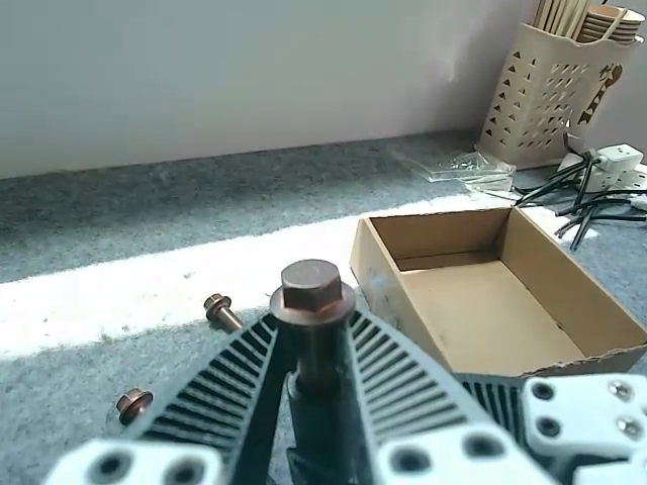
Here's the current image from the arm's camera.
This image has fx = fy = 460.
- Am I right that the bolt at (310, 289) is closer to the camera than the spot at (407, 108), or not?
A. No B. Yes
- B
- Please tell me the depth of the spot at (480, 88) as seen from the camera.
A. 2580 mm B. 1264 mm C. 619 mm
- C
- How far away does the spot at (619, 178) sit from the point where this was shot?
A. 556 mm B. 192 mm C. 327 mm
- A
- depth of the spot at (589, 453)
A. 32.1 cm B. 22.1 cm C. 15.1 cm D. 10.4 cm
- D
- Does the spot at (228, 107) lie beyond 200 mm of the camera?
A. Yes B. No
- A
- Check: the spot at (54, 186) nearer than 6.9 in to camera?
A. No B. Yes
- A
